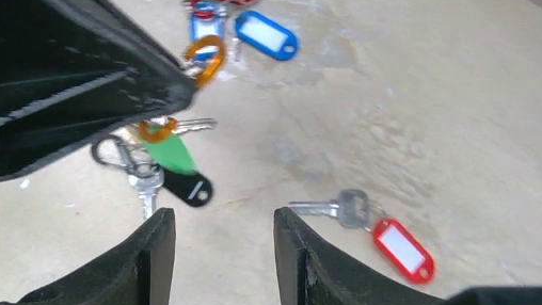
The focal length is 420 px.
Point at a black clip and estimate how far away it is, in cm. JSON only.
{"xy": [115, 155], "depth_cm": 29.3}
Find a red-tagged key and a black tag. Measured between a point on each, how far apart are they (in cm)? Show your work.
Red-tagged key: at (401, 249), depth ~ 26.7 cm
Black tag: at (189, 189), depth ~ 28.5 cm
Gap across the image ~ 14.2 cm
Depth gap = 28.5 - 26.7 = 1.8 cm
Distance = sqrt(gap across the image**2 + depth gap**2) = sqrt(14.2**2 + 1.8**2) = 14.3 cm
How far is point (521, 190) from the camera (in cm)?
27.1
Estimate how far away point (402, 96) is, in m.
0.28
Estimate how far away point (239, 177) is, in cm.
28.5
